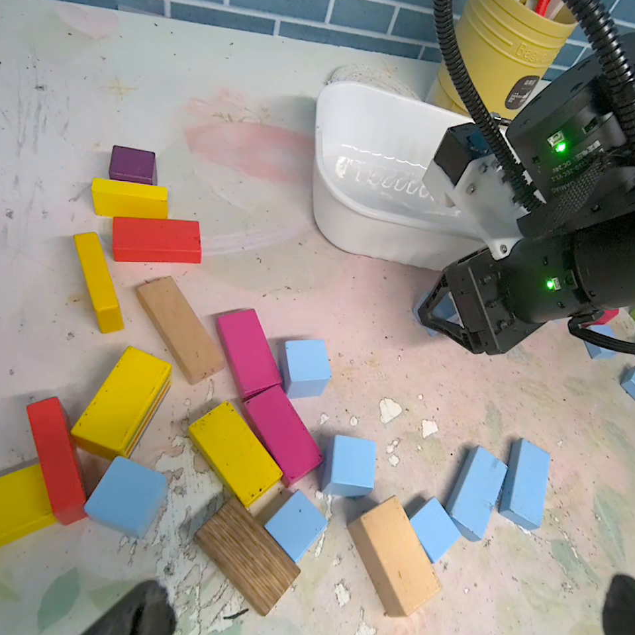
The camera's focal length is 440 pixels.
After spinning the image a half circle, would the light blue cube located at 127,499 lie left or right of centre?
right

If the robot grabbed at the view's centre and missed the light blue cube located at 127,499, on which side of the light blue cube located at 127,499 did that attempt land, right or left?
right

